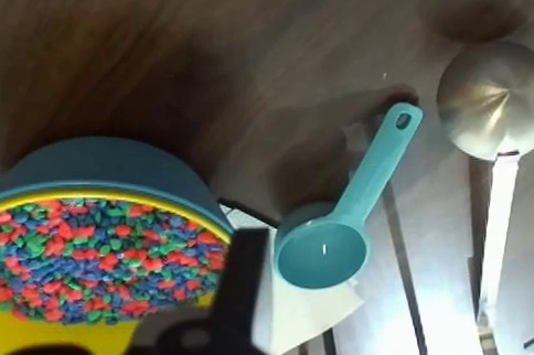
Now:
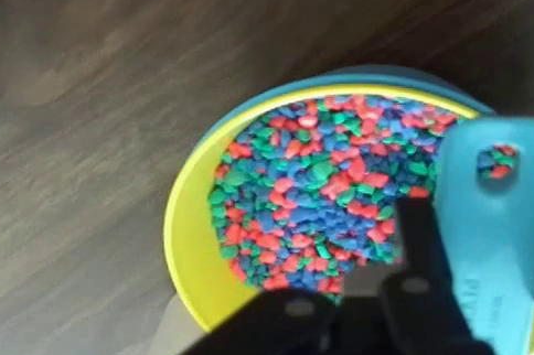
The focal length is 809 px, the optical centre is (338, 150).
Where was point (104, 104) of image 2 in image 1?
out of view
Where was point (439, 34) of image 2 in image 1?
[99, 105]
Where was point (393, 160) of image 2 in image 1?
[94, 212]
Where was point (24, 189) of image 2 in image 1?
out of view
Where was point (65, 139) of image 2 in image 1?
out of view
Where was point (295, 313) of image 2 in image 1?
on the gripper
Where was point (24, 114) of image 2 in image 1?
out of view
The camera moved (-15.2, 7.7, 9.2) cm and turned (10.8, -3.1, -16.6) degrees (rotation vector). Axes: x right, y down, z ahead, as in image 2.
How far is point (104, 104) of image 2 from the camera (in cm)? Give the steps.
Match in image 1: out of view, so can't triangulate
Depth ~ 40.3 cm
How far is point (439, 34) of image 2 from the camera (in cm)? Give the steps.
Match in image 1: (99, 105)
Lens distortion: small
Corrected for the turn = (99, 105) rotated by (-10.8, 3.1, 16.6) degrees = (146, 196)
Parallax in x = 146 - 439 = -293 px
Pixels from centre = 146 - 338 = -192 px
Depth = (focal length * move right - pixels from centre * move ahead) / parallax = (809 * (-15.2) - (-192) * 9.2) / (-293) = (-12296.8 - (-1766.4)) / (-293) = -10530.4 / (-293) = 35.9 cm
